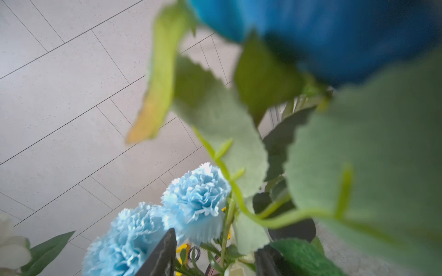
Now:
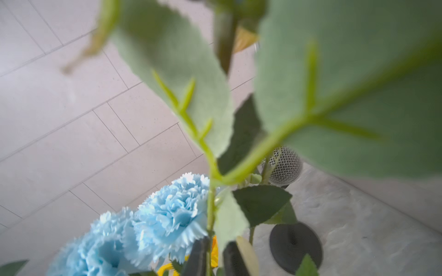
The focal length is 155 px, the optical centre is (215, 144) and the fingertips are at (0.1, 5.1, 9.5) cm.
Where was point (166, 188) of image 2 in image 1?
[186, 179]
